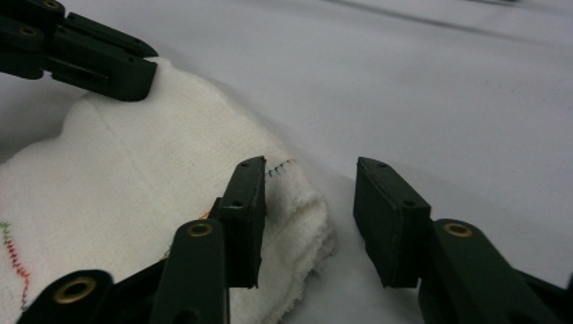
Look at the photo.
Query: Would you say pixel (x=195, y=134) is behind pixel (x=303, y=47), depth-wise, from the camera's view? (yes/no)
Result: No
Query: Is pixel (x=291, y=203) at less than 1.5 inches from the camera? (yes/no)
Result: No
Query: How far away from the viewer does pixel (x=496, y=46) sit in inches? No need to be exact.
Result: 5 inches
